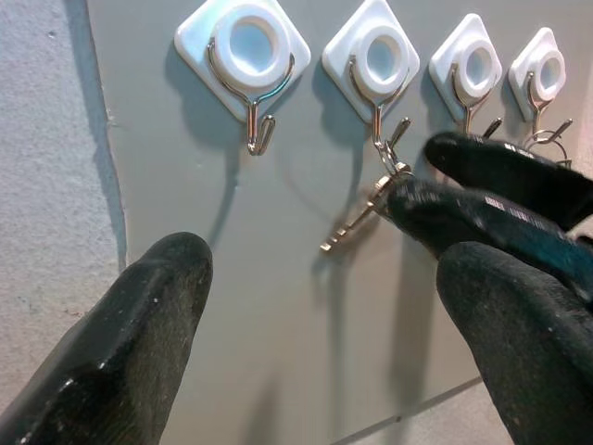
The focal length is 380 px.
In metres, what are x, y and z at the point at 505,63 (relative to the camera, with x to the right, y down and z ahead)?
(0.108, -0.084, 0.196)

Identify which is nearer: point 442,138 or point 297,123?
point 297,123

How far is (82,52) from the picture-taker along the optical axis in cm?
12.0

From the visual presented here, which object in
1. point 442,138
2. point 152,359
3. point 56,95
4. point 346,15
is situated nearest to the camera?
point 152,359

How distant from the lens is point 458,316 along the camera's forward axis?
3.65 inches

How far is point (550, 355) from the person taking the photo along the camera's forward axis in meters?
0.061

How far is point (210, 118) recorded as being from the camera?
0.452 feet

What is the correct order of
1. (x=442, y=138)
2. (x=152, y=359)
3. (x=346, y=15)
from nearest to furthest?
1. (x=152, y=359)
2. (x=346, y=15)
3. (x=442, y=138)

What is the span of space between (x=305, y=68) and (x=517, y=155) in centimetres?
10.2

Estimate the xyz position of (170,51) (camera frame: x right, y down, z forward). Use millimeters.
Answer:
(-44, -58, 127)

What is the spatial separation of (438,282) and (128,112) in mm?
112

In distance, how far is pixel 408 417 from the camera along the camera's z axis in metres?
0.231

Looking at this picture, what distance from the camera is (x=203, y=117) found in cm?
13.6

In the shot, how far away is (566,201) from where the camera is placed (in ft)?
0.530

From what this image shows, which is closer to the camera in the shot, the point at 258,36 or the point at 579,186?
the point at 258,36

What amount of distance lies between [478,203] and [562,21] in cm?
16.0

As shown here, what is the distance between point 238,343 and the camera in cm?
16.4

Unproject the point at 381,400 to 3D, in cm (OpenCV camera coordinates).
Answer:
(4.6, 10.0, 21.5)

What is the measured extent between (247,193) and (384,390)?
0.465 feet

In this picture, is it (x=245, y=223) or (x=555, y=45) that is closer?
(x=245, y=223)

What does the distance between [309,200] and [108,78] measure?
0.285 feet

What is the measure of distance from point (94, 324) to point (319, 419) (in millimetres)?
166

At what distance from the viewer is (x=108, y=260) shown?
14.0 centimetres
